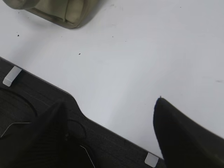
Relative to the camera, the spot at [3, 88] is deeper than the spot at [83, 35] by 754 millimetres.
Checking the dark ribbed edge strip seen at [38, 98] against the yellow bag seen at [60, 12], the one with less depth is the yellow bag.
Seen from the camera, the spot at [118, 161] lies further off than the spot at [156, 66] by about 601 millimetres.
In the depth comparison of the spot at [19, 101] and the spot at [165, 117], the closer one is the spot at [165, 117].
The spot at [83, 95] lies at roughly 310 millimetres from the camera.
The yellow bag seen at [60, 12] and the dark ribbed edge strip seen at [38, 98] sit about 858 millimetres from each other.
